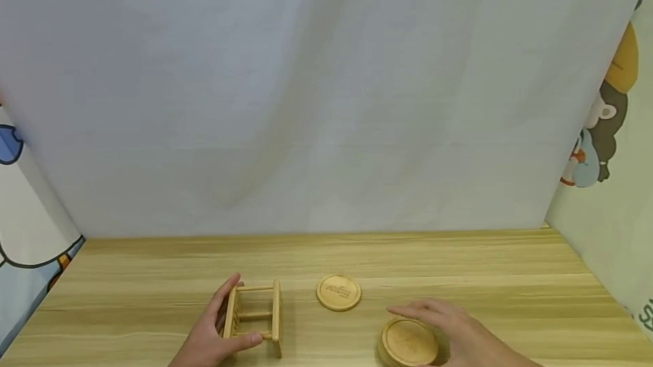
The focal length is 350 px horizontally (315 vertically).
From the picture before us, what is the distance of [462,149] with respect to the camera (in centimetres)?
68.2

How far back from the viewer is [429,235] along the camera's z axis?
75.8 cm

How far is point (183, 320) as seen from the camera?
1.963 feet

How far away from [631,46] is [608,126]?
0.14m

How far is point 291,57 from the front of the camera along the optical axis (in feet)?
1.84

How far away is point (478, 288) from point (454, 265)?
2.32 inches

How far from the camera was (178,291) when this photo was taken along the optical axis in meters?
0.64

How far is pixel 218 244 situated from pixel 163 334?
21.5 centimetres

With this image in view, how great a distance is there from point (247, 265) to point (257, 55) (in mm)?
435

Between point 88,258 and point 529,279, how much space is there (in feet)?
2.82

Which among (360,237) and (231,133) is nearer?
(231,133)

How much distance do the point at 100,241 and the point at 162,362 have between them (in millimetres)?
357

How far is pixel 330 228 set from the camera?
0.76 metres

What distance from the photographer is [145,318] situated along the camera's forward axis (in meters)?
0.60

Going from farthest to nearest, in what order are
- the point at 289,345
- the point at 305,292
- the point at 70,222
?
the point at 70,222 > the point at 305,292 > the point at 289,345

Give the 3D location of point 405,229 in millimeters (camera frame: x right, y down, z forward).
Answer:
(168, 108, 769)

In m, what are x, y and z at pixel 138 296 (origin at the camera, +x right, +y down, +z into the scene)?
(-0.348, 0.230, 0.633)

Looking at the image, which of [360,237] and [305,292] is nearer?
[305,292]

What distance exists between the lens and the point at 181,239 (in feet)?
2.47

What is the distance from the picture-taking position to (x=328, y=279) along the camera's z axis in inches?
25.65

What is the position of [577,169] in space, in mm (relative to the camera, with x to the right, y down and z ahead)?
(466, -31, 689)

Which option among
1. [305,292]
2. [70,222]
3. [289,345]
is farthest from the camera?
[70,222]
